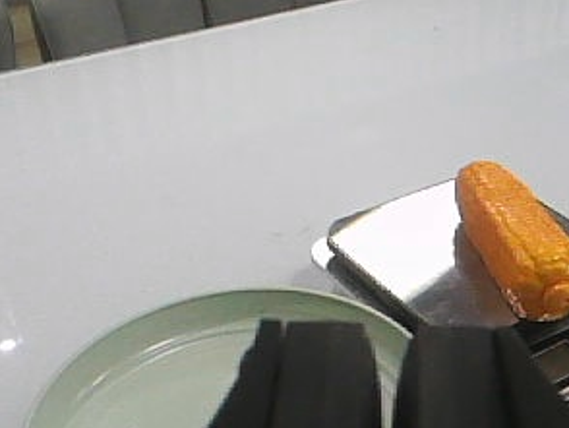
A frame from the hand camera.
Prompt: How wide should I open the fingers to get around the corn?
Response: 0.044 meters

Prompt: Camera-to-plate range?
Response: 0.474 meters

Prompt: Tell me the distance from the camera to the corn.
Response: 0.477 meters

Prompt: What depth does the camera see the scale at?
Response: 0.549 meters

